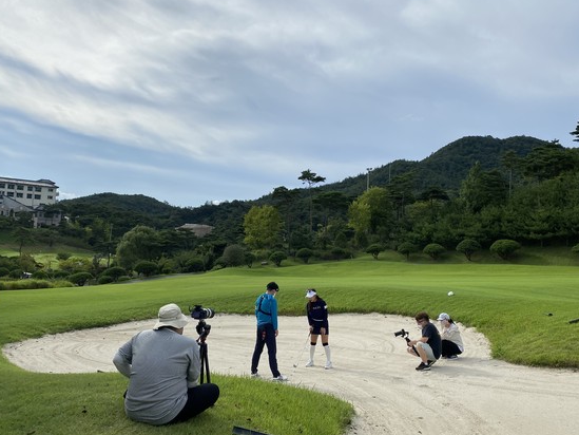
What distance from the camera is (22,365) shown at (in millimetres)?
13248

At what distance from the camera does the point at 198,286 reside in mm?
31449

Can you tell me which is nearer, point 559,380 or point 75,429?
point 75,429

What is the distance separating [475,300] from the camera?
17973mm

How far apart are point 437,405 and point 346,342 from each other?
7069 mm

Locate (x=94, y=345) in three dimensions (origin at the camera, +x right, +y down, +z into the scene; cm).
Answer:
(-682, 449, 1612)

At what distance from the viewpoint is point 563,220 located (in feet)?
192

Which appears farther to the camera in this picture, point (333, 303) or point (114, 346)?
point (333, 303)

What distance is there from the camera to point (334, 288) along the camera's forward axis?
23.5 metres

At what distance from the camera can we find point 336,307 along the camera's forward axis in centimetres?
2028

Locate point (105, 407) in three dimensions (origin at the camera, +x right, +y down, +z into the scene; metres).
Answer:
(-2.50, 2.58, 6.29)

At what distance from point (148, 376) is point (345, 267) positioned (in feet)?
172

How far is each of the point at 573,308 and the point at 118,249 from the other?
69.8 metres

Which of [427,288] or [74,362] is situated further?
[427,288]

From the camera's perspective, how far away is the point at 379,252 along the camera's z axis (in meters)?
67.7

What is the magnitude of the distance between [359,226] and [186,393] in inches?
2705

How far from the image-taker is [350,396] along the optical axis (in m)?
9.32

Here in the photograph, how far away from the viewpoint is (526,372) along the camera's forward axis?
10.7 metres

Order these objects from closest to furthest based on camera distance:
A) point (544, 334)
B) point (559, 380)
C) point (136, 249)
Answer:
point (559, 380)
point (544, 334)
point (136, 249)

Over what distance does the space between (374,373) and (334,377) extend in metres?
1.14

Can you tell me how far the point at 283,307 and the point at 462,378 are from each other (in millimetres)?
11716

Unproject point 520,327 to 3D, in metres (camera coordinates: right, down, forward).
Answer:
(6.95, 3.32, 13.83)

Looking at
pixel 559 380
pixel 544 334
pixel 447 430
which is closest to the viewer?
pixel 447 430
